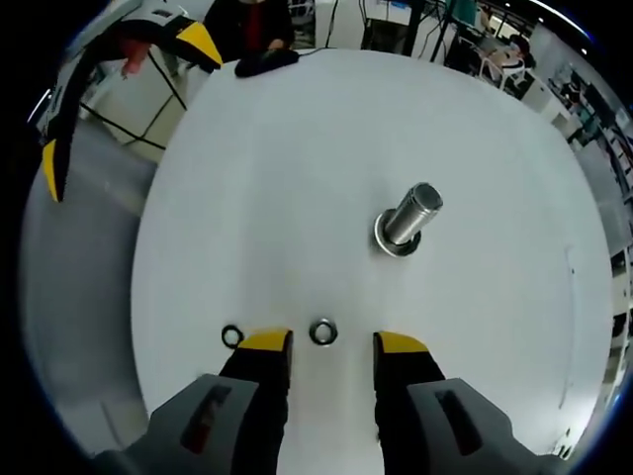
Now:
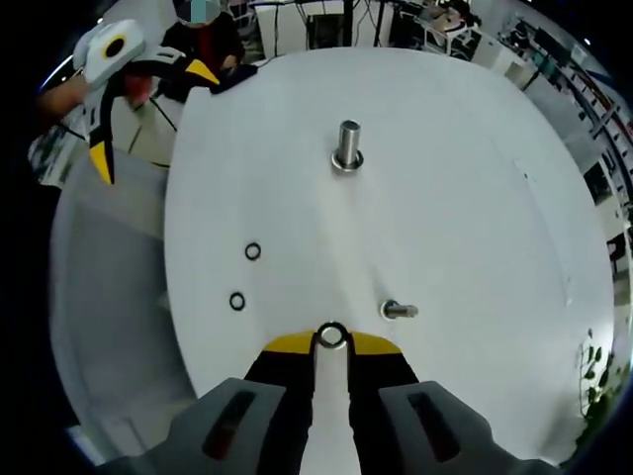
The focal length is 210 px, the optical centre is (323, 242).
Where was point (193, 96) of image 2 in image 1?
[215, 75]
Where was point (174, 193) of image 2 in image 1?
[152, 206]
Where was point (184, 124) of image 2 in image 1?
[192, 108]
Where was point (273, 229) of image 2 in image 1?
[262, 314]
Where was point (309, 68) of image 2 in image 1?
[362, 71]
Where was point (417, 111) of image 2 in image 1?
[488, 166]
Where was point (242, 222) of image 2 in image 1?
[222, 288]
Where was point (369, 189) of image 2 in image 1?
[413, 284]
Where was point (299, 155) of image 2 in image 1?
[324, 201]
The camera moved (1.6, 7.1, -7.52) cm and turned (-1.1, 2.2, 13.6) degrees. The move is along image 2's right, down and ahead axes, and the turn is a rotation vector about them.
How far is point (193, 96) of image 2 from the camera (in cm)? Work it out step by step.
In image 1: (215, 75)
Lens distortion: too large to triangulate
Depth: about 31.8 cm
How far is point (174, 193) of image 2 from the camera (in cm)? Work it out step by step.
In image 1: (152, 206)
Lens distortion: too large to triangulate
Depth: about 23.4 cm
